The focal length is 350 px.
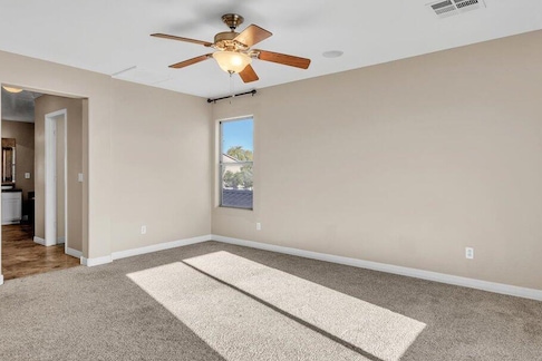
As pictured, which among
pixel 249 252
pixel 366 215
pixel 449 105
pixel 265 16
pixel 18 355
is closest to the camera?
pixel 18 355

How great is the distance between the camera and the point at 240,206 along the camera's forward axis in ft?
20.3

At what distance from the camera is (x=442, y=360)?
7.59 ft

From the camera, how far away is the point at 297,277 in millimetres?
4140

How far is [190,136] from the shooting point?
20.1ft

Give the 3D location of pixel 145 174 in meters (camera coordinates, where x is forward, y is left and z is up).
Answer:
(5.51, 1.95, 0.10)

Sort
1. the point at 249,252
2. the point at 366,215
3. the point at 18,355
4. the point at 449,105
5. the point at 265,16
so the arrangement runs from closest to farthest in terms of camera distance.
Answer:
the point at 18,355, the point at 265,16, the point at 449,105, the point at 366,215, the point at 249,252

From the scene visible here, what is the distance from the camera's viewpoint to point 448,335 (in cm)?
264

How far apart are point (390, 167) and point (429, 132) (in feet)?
2.05

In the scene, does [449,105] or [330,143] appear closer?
[449,105]

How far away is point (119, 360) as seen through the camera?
2392mm

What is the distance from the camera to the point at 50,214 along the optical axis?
6.01m

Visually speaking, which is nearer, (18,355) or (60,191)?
(18,355)

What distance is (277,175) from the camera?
552cm

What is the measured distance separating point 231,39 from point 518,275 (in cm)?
352

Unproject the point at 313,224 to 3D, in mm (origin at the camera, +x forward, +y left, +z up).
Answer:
(5108, -630, -636)

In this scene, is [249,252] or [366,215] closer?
[366,215]

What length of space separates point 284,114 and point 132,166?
2447 millimetres

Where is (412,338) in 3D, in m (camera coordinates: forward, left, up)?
(2.61, -1.05, -1.17)

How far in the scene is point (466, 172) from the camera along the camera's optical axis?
12.2 feet

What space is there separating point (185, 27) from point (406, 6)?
1988mm

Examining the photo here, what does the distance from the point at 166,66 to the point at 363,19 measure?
261cm

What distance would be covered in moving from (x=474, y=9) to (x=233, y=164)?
172 inches
